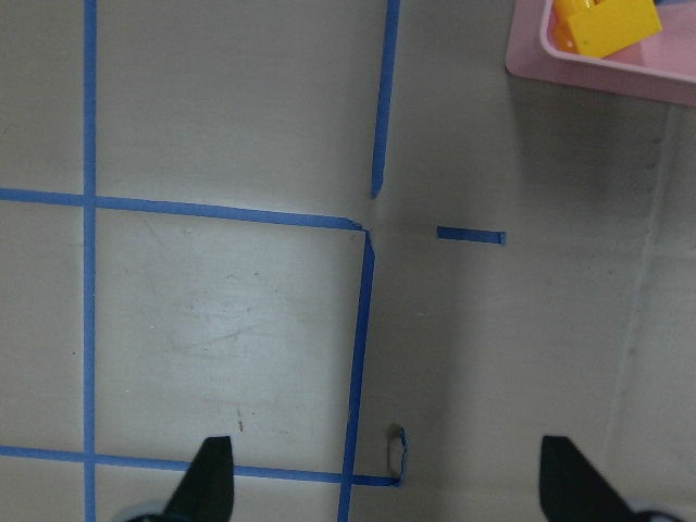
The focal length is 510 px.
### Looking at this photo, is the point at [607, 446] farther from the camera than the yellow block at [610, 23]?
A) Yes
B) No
A)

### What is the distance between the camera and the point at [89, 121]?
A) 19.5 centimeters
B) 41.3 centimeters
B)

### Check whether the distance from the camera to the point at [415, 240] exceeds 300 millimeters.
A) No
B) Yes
B)

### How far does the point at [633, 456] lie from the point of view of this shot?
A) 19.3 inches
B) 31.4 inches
A)

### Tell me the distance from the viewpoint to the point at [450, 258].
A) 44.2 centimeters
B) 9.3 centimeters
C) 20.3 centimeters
A)

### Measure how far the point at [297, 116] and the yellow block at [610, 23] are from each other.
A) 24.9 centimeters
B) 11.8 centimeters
A)

